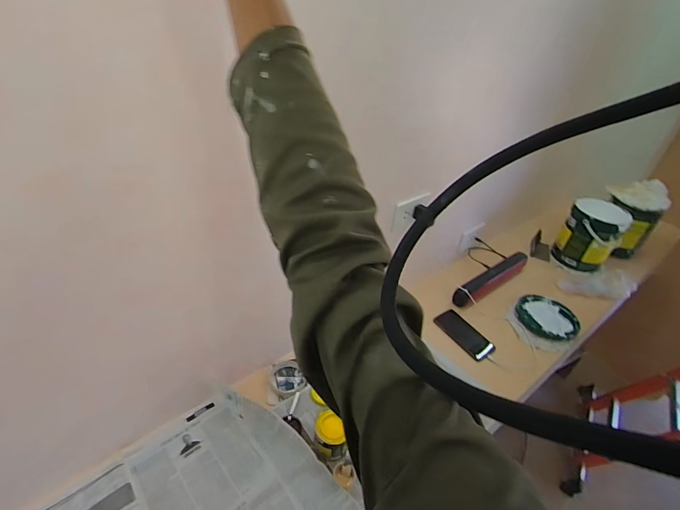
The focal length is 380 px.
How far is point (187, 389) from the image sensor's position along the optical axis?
81.7 centimetres

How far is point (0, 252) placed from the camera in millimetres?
566

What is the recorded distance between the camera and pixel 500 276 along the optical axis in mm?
1198

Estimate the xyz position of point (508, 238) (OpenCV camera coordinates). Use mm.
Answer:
(625, -60, 1403)

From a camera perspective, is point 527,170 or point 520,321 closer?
point 520,321

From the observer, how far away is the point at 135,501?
677 mm

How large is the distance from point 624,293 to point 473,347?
540 millimetres

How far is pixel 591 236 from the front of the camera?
1169 mm

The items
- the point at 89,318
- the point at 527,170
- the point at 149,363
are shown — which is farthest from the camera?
the point at 527,170

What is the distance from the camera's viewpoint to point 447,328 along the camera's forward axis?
1096mm

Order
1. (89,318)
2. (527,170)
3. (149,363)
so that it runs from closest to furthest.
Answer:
(89,318), (149,363), (527,170)

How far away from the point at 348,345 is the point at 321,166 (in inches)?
5.30

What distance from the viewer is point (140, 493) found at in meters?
0.689

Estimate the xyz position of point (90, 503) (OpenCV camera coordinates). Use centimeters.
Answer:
(-44.0, 43.9, 66.8)

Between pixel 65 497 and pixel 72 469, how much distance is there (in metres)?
0.051

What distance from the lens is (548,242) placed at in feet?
4.360

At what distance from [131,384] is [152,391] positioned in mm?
49

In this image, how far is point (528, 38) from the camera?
56.8cm

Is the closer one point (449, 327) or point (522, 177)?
point (449, 327)

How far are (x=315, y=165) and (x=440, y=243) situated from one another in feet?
3.130

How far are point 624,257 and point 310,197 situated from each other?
1373 millimetres

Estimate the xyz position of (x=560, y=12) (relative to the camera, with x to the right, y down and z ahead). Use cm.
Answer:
(30.2, -33.3, 51.9)

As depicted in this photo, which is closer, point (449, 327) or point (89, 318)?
point (89, 318)
